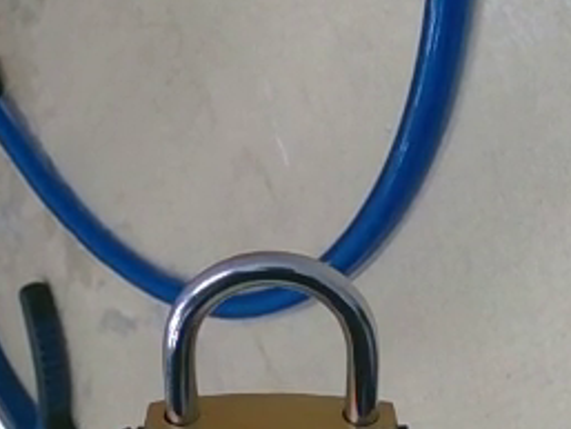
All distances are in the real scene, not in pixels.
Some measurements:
How far are pixel (281, 161) and pixel (458, 63) from each other?
Approximately 9.7cm.
Need depth of pixel (58, 194) from the camera.
About 51.2cm.
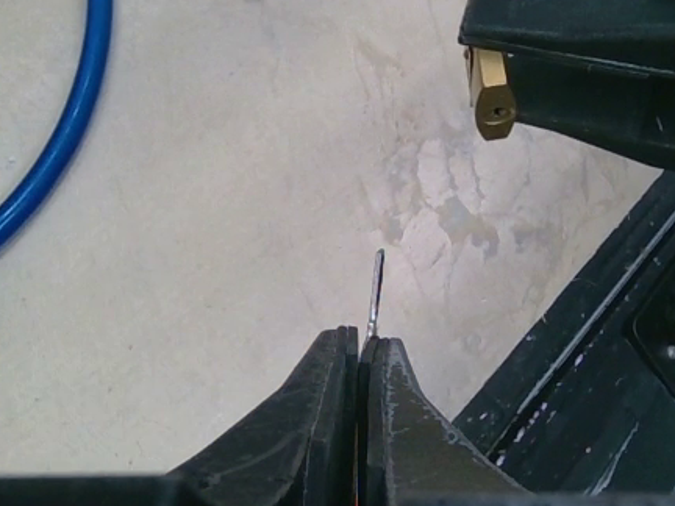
How far are pixel (241, 367) and pixel (239, 156) from each other?
Approximately 10.8cm.
Need depth of pixel (460, 211) from the camera.
About 40.9cm.
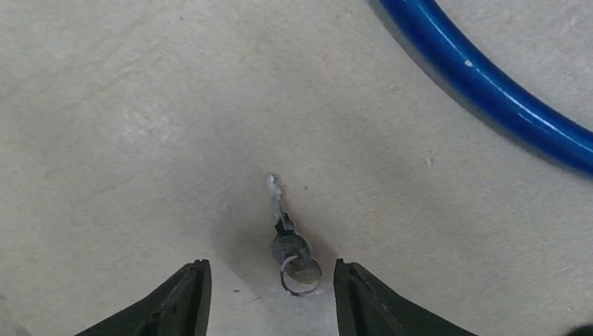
How far are pixel (464, 273) and pixel (385, 154) from each other?
Approximately 5.0cm.
Need depth of pixel (434, 248) from the camera.
About 15.8cm.
